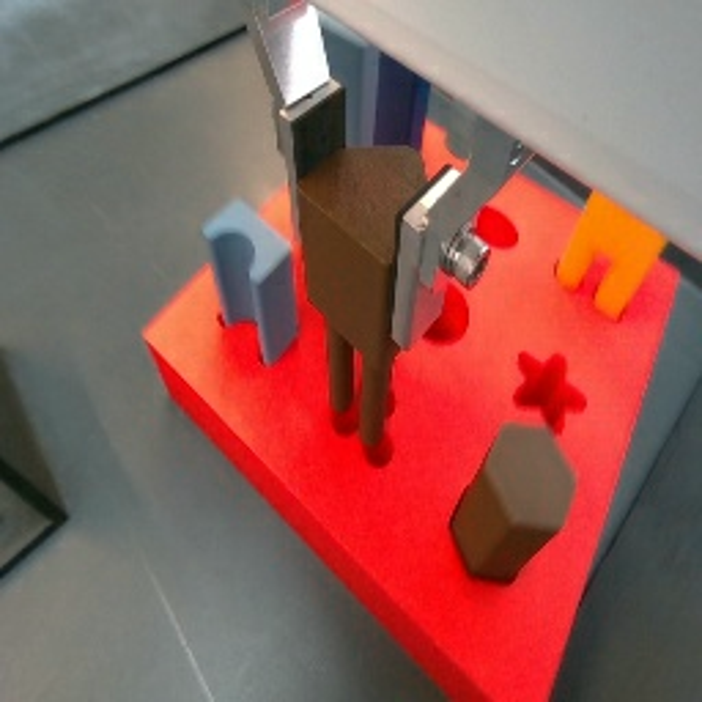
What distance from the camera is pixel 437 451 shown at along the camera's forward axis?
20.9 centimetres

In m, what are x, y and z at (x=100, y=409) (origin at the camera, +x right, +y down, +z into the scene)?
(-0.154, 0.028, 0.269)

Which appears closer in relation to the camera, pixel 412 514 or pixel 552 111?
pixel 552 111

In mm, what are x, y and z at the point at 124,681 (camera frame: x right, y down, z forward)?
(-106, 121, 206)

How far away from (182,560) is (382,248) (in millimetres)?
181

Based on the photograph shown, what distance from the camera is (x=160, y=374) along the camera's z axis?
10.14 inches

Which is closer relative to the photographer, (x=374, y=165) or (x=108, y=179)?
(x=374, y=165)

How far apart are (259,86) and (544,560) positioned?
40.1cm

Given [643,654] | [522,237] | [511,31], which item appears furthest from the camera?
[522,237]

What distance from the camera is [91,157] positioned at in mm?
376

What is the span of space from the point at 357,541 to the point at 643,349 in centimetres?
18.1

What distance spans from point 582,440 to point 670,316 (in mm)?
167

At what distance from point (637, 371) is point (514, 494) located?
0.135 m

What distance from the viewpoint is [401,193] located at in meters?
0.134

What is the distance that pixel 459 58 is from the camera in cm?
7.3

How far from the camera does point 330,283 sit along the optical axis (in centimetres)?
14.9

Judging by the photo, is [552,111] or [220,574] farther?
[220,574]

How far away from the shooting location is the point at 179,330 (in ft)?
0.775

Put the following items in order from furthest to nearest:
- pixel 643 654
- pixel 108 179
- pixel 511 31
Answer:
pixel 108 179 → pixel 643 654 → pixel 511 31

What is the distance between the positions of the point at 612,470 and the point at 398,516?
10.7cm

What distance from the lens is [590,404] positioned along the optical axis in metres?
0.222

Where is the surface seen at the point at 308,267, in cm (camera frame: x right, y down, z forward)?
(-1.2, -2.2, 15.4)

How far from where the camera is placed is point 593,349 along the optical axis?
23.7 cm
